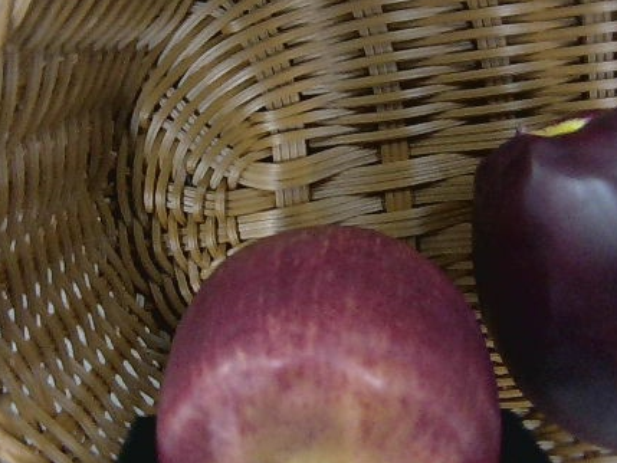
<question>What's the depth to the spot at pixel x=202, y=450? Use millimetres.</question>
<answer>Somewhere near 123 mm.</answer>
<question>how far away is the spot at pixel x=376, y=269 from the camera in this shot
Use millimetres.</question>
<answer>135 mm, roughly.</answer>
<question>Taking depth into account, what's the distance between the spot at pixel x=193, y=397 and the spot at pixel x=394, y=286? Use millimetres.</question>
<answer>I get 44 mm.</answer>
